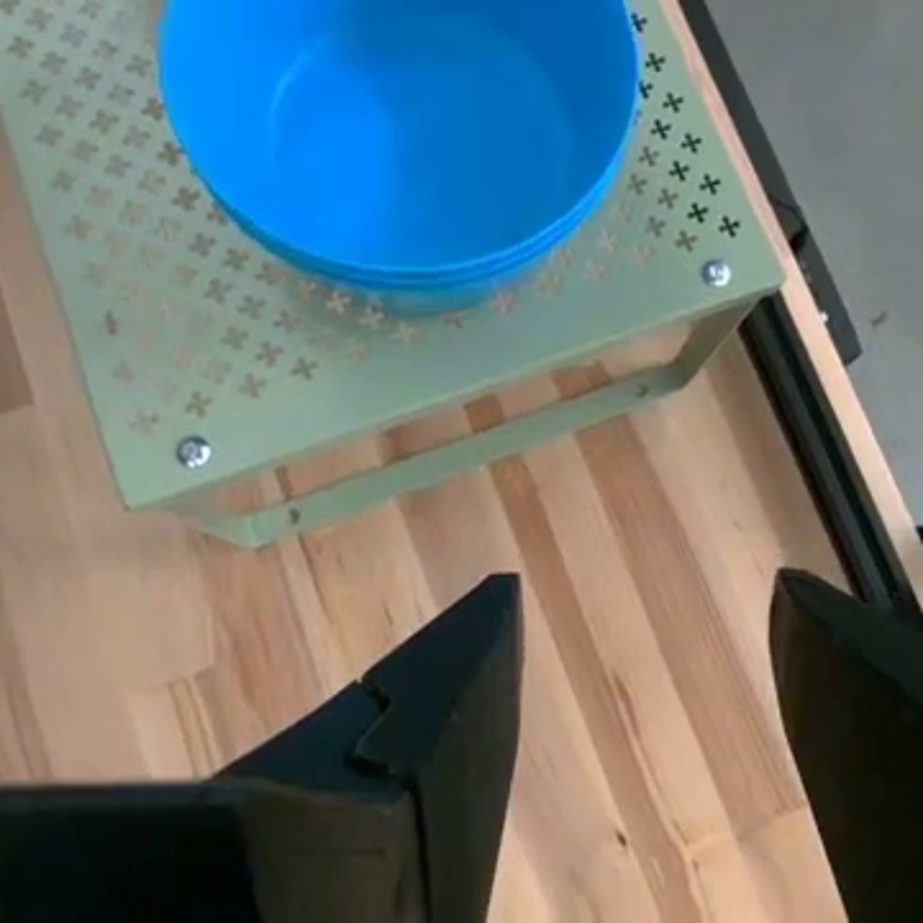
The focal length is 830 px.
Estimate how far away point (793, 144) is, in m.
1.407
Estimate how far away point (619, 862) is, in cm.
36.4
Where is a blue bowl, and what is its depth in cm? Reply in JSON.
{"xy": [403, 126], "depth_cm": 25.0}
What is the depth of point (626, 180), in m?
0.277
